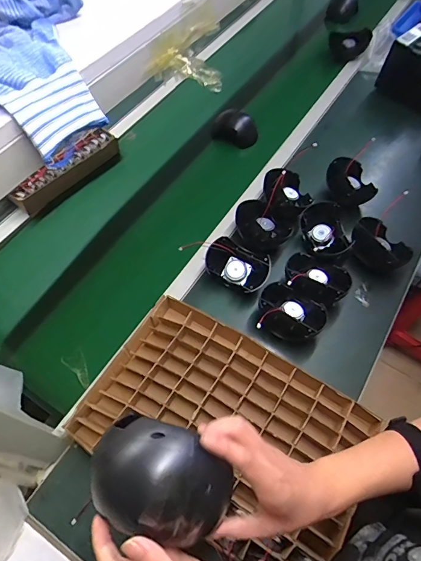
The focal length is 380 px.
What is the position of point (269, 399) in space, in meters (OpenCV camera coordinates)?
(0.103, 0.207, 0.653)

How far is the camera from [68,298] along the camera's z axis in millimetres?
820

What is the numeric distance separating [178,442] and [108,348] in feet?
1.896

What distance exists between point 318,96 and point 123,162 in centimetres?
64.3

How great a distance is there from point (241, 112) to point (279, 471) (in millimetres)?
928

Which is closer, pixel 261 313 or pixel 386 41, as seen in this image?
pixel 261 313

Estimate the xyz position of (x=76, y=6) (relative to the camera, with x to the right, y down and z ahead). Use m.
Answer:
(-0.142, -0.292, 0.406)

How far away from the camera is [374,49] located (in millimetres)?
1194

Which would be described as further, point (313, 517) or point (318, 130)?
point (318, 130)

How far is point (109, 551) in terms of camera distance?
0.309m

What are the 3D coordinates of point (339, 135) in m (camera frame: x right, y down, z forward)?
(0.346, -0.387, 1.023)

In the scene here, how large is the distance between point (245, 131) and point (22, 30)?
73.8 cm

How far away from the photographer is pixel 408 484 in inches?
14.74

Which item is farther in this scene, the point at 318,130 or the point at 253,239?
the point at 318,130

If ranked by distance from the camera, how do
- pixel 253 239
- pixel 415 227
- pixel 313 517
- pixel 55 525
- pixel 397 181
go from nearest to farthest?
1. pixel 313 517
2. pixel 55 525
3. pixel 253 239
4. pixel 397 181
5. pixel 415 227

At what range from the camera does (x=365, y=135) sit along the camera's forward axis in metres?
1.007

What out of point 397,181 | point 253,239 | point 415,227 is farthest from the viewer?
point 415,227

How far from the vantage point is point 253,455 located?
1.090 ft

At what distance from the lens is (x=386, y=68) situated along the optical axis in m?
1.131

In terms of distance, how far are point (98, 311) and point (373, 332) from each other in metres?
0.592

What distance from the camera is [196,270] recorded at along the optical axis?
781 millimetres

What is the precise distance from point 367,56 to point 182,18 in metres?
0.992

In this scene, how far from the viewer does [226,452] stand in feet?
1.036
